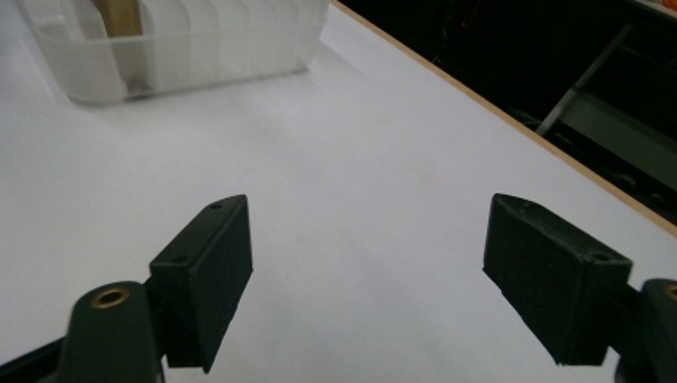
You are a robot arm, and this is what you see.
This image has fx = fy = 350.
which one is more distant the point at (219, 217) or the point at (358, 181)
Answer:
the point at (358, 181)
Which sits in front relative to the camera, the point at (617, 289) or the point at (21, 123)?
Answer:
the point at (617, 289)
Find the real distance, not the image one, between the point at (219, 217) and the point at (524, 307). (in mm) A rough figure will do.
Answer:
77 mm
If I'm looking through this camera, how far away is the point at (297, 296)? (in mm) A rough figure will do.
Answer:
192 mm
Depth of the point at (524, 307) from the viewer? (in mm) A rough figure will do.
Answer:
83 mm
